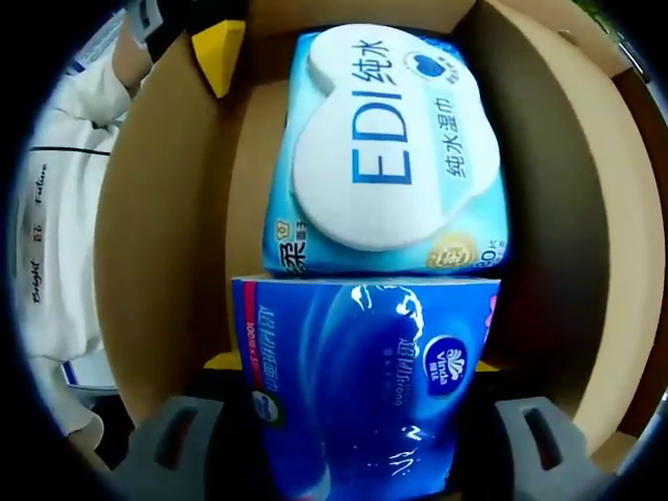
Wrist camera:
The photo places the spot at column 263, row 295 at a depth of 63 millimetres.
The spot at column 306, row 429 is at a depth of 61 millimetres.
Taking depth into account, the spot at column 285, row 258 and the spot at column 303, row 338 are 26 millimetres apart.
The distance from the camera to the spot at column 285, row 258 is 70 millimetres.
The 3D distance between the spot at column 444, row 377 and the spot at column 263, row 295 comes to 65 millimetres.
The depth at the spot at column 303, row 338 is 63 millimetres.
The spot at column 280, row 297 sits 63 millimetres from the camera.
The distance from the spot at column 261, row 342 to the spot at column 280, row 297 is 18 millimetres.
